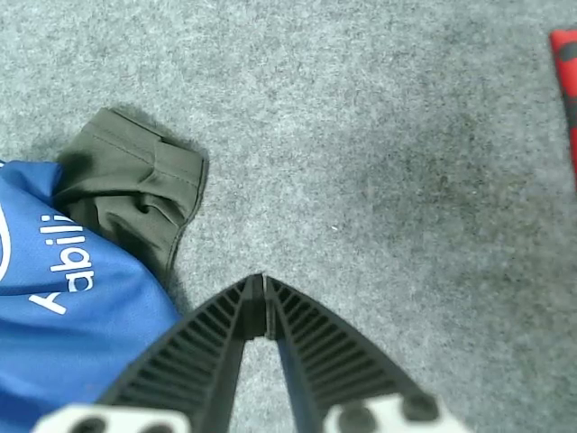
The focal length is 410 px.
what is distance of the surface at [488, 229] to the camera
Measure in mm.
210
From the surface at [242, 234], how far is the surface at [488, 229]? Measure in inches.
5.1
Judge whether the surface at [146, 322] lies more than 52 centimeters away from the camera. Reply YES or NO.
NO
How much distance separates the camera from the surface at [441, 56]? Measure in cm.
21.9
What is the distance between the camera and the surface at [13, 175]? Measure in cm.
20.2
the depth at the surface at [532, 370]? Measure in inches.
8.0
